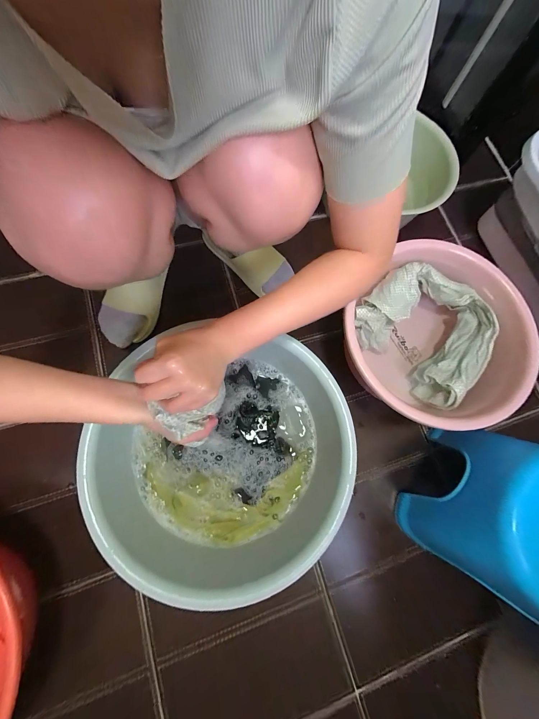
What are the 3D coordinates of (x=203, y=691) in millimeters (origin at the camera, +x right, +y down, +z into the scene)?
(-117, 585, 461)

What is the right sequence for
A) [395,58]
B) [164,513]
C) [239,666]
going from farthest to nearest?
[239,666] > [164,513] > [395,58]

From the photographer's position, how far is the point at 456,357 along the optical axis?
0.487 metres

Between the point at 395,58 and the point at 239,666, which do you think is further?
the point at 239,666

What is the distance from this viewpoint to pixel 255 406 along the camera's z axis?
1.612 feet

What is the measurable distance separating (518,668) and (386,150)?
0.756m

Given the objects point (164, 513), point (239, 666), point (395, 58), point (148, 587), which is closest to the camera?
point (395, 58)

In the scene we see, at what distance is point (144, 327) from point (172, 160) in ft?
1.244

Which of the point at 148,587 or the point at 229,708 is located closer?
the point at 148,587

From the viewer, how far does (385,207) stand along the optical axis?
0.263 metres

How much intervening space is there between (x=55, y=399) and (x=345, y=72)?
1.223ft

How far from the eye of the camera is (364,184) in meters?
0.228

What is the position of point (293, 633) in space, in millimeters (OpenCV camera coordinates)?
(47, 535, 511)

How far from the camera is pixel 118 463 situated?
0.413 meters

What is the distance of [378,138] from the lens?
20.3cm

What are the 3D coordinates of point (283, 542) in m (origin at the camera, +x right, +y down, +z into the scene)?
(0.026, 0.338, 0.484)

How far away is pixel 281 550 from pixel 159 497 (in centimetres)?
23.7

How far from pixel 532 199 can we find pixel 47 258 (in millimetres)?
822

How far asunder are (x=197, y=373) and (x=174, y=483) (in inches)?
11.23

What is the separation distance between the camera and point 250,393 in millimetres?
493

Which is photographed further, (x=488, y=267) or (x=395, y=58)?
(x=488, y=267)

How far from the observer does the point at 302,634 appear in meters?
0.507

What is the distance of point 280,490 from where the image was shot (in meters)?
0.456
